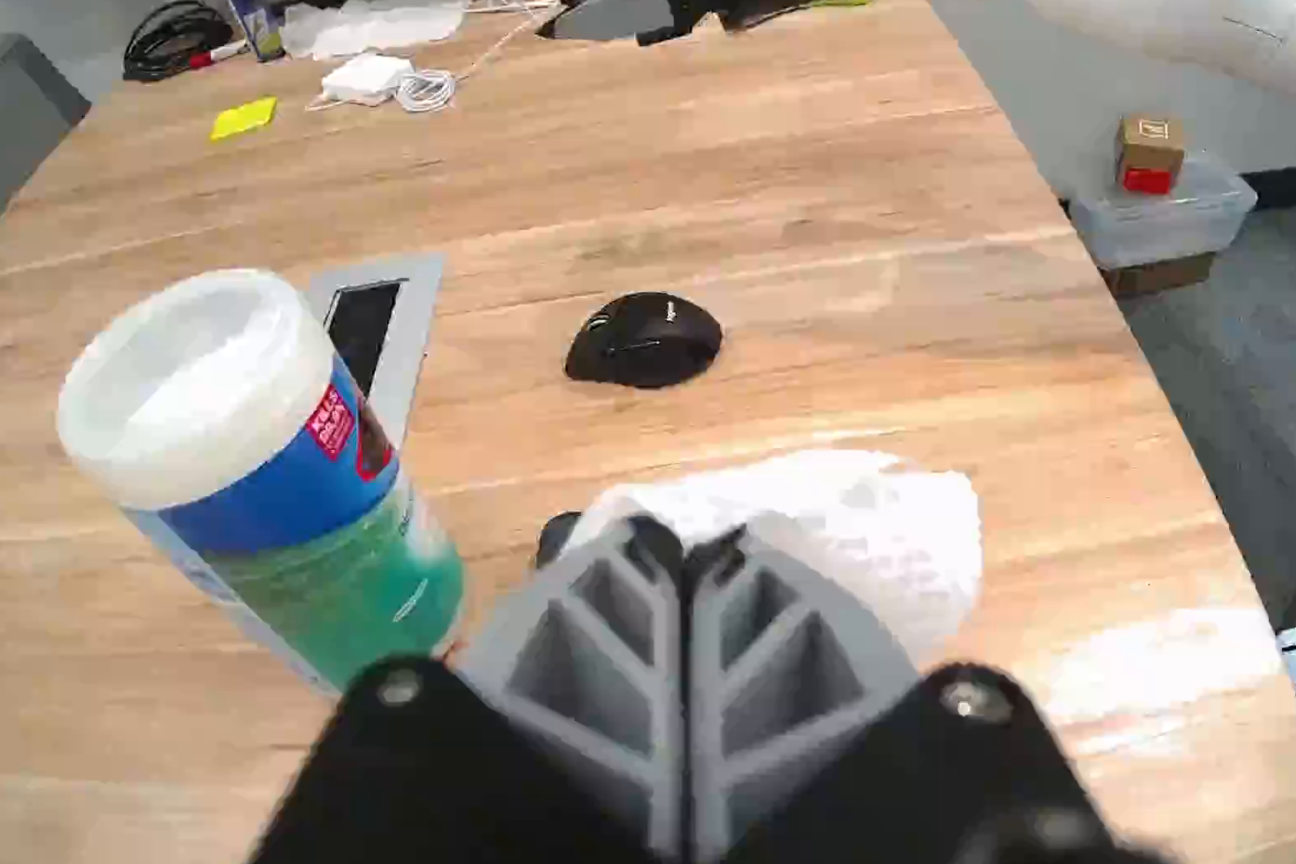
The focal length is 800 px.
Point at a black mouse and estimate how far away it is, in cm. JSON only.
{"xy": [653, 337], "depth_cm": 52.5}
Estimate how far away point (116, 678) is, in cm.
42.2
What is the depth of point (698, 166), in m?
0.734
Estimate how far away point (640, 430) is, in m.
0.515
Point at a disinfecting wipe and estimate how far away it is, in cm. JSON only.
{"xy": [212, 411], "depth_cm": 27.1}
